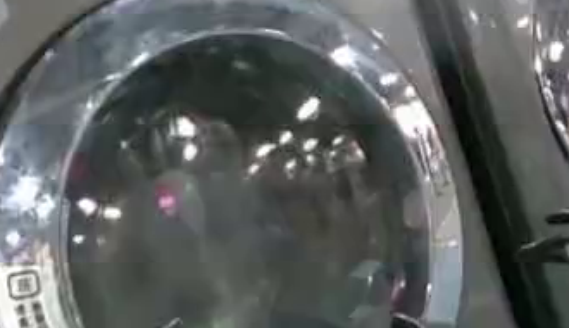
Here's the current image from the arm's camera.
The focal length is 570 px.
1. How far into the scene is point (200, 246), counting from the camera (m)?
0.600 m
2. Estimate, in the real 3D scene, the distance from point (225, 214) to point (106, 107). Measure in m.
0.168 m
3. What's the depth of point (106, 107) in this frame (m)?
0.551 m
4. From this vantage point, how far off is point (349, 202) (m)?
0.680 m
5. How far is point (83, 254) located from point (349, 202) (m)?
0.308 m
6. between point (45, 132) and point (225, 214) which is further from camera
point (225, 214)
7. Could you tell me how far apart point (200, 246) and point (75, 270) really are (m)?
0.131 m
